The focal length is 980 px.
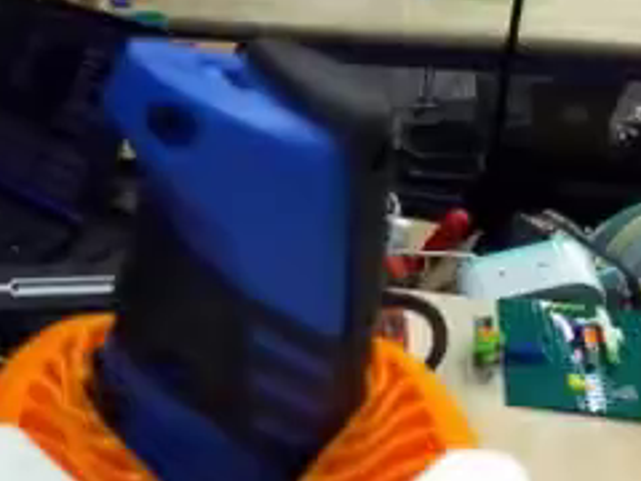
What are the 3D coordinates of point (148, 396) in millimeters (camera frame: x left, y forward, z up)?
(30, 165, -27)

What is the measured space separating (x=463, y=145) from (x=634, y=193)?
666mm

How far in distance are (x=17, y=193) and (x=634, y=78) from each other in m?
1.602

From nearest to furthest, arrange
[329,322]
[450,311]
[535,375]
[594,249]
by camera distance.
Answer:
[329,322]
[535,375]
[450,311]
[594,249]

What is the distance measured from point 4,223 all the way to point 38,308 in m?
0.726

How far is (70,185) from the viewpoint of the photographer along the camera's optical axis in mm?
973

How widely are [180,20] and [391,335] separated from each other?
159.1 cm

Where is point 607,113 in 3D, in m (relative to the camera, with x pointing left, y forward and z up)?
(-0.801, 2.913, 0.355)

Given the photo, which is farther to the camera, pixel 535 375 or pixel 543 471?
pixel 535 375

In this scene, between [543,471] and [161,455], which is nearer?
[161,455]

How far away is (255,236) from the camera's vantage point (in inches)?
6.01

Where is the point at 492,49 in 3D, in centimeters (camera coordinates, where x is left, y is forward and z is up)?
(-36.9, 223.0, 41.6)

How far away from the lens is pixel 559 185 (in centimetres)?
244.2

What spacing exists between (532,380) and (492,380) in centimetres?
3.1

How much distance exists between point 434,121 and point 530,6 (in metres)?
0.730

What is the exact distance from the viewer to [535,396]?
78.1cm

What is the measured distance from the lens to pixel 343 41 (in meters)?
2.226

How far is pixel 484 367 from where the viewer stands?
0.811m

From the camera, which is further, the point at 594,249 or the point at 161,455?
the point at 594,249

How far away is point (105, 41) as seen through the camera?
3.281 feet

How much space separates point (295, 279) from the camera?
0.508 ft

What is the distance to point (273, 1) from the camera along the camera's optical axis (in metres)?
2.409

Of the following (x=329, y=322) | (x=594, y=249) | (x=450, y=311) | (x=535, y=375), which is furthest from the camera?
(x=594, y=249)
